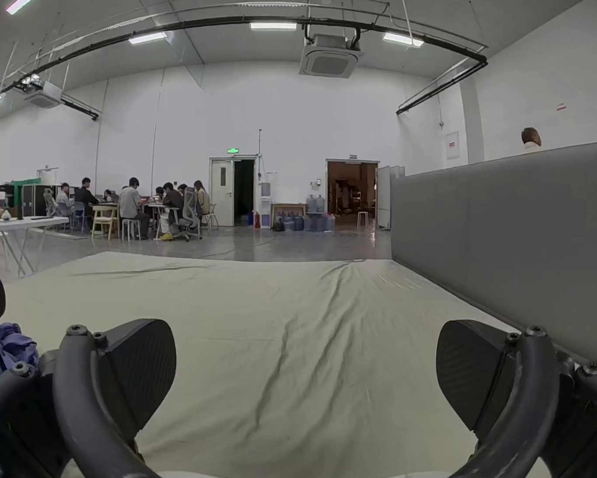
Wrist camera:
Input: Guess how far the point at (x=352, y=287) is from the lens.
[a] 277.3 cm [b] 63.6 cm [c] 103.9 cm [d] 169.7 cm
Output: [c]
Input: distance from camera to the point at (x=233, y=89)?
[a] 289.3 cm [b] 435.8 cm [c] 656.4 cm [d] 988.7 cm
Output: [c]
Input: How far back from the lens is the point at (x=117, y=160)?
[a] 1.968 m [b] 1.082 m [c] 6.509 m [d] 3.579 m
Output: [c]
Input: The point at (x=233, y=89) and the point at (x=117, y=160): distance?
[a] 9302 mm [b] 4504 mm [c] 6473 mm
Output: [b]
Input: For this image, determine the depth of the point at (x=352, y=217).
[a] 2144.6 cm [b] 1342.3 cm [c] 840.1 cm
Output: [c]
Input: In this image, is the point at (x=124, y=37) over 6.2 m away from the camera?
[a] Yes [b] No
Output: [b]
